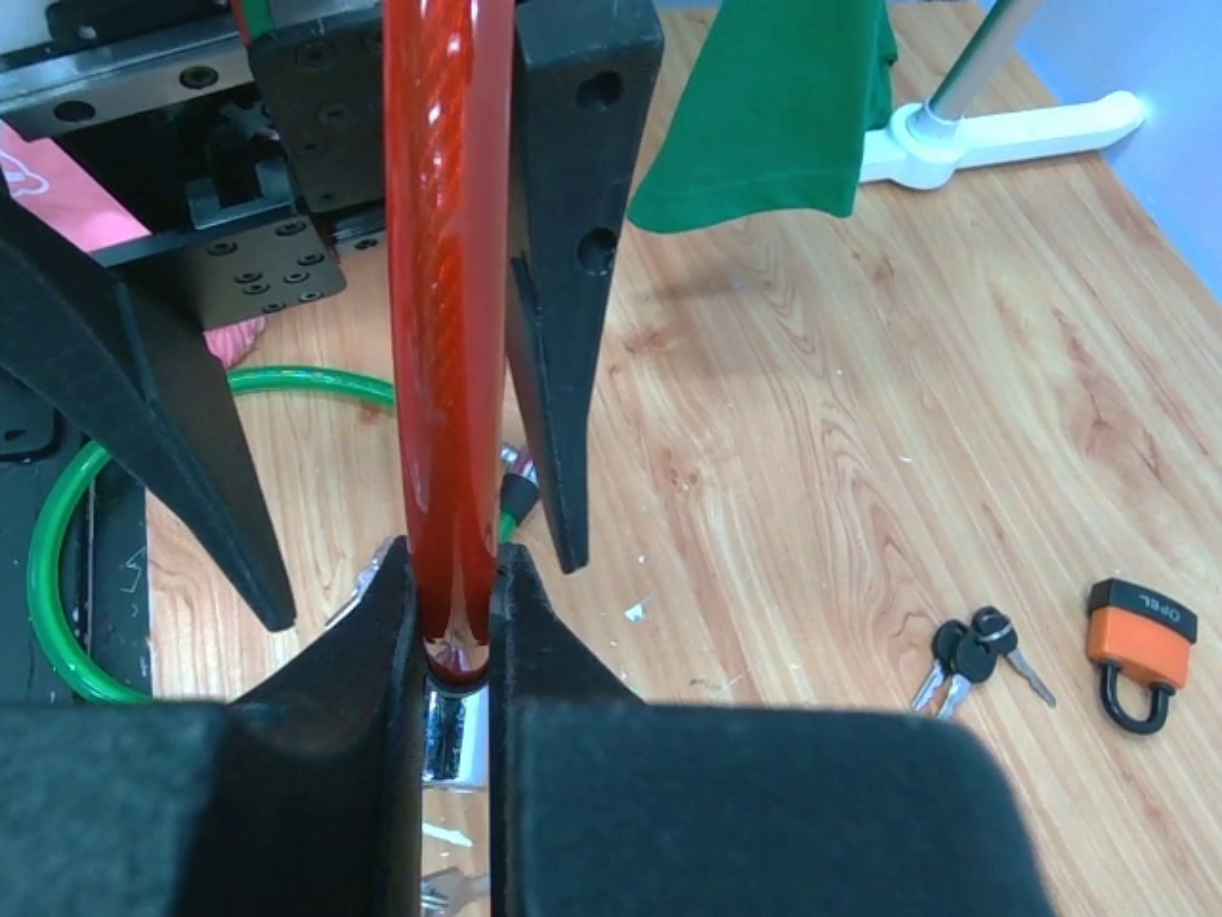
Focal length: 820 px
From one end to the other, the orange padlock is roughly 7 centimeters.
